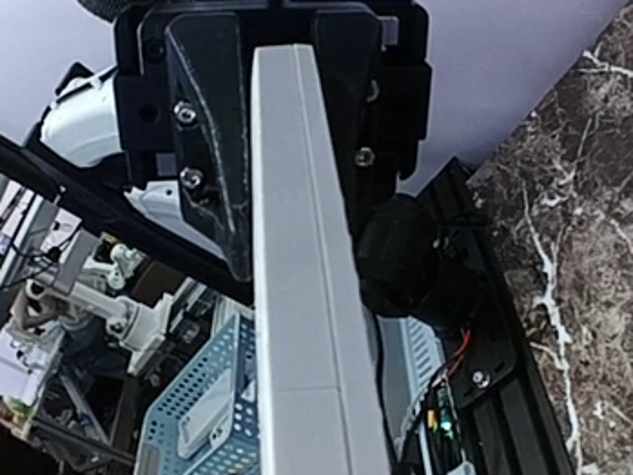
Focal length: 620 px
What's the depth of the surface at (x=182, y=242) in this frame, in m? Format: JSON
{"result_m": 0.745}
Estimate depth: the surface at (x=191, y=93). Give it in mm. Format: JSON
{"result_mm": 157}
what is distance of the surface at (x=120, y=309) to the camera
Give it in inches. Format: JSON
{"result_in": 52.4}
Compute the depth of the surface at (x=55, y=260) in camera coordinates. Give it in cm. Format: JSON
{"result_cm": 87.8}
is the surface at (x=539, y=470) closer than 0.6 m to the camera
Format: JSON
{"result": true}
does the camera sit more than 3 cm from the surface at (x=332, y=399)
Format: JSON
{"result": true}
